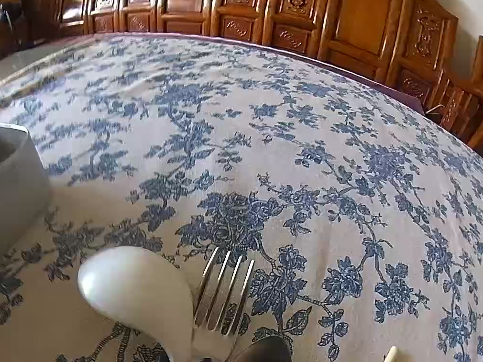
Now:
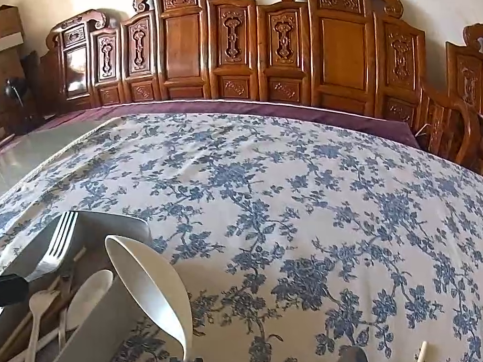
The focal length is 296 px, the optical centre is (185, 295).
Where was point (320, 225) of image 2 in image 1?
[276, 159]
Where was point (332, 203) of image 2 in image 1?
[301, 138]
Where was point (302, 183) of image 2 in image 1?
[269, 112]
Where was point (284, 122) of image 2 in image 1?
[272, 57]
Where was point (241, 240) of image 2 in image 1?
[161, 163]
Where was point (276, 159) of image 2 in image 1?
[246, 85]
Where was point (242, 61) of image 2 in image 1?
[250, 3]
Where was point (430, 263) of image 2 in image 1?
[421, 238]
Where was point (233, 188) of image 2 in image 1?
[178, 106]
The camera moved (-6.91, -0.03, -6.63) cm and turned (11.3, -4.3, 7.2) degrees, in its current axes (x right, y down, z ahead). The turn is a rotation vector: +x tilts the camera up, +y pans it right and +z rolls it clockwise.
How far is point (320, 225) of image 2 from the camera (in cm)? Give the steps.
Match in image 1: (276, 159)
Lens distortion: too large to triangulate
Depth ~ 29.4 cm
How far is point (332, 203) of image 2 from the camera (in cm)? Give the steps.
Match in image 1: (301, 138)
Lens distortion: too large to triangulate
Depth ~ 31.7 cm
